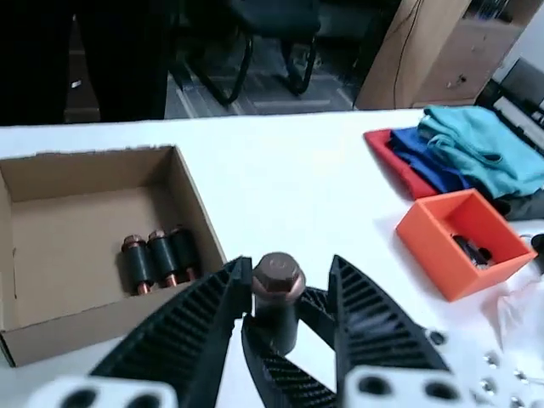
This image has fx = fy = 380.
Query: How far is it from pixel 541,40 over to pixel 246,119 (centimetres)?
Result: about 243.6 cm
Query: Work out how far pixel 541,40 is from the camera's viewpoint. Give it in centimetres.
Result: about 218.5 cm
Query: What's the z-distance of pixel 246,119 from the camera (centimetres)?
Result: about 51.8 cm
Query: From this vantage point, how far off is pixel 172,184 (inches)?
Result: about 15.3 in
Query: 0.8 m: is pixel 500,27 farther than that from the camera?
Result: yep
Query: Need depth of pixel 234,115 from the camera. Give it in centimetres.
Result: about 165.5 cm
